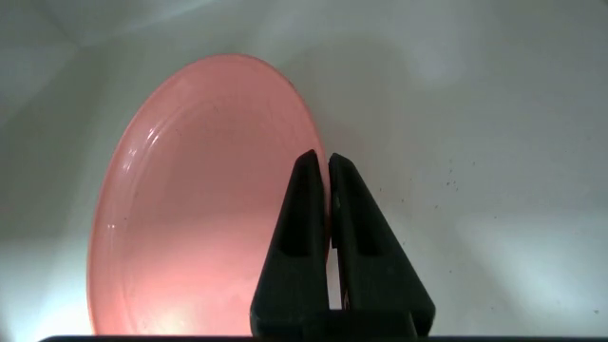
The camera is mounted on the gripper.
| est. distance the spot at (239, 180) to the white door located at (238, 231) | white door not visible |
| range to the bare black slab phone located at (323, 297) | can't see any bare black slab phone |
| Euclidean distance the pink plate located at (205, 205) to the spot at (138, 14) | 40.9 cm |
